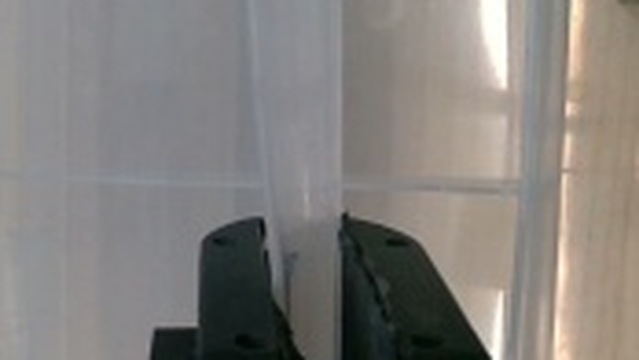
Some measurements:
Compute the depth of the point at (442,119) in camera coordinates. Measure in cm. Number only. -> 27.2
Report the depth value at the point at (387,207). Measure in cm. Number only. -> 28.0
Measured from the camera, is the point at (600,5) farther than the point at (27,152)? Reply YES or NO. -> YES
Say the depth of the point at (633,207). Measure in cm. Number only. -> 24.6
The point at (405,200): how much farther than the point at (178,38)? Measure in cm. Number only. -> 9.3
